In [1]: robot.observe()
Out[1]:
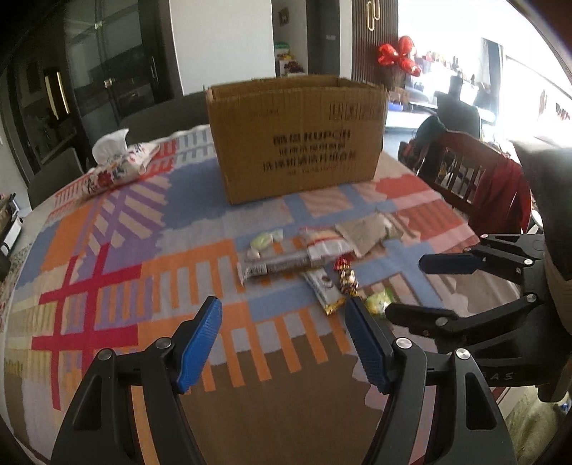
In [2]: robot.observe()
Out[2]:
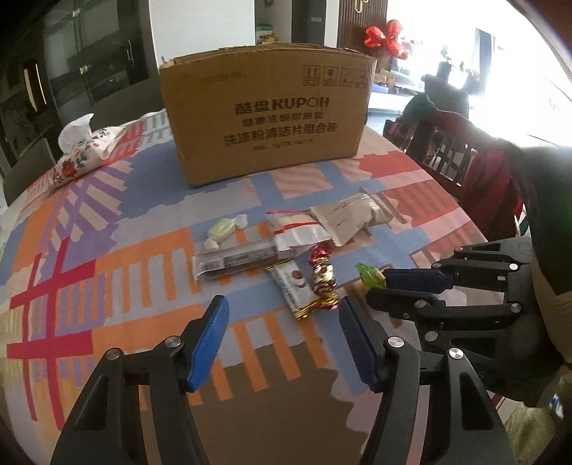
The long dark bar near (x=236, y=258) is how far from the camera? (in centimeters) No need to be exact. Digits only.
17
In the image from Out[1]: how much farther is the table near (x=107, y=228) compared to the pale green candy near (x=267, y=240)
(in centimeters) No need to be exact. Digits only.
5
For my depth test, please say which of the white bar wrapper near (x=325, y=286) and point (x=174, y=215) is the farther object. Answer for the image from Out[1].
point (x=174, y=215)
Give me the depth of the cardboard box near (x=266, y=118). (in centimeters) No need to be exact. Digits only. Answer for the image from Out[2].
20
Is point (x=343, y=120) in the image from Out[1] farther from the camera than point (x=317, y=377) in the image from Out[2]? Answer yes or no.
yes
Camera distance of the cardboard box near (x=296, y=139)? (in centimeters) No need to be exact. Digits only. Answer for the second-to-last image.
24
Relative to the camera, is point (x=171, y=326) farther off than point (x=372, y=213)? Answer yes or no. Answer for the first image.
no
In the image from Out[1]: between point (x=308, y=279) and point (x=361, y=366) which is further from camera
point (x=308, y=279)
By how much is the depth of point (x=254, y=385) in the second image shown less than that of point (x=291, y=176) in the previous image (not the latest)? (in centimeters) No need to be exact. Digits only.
16
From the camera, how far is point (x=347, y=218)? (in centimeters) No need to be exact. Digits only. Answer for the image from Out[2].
19
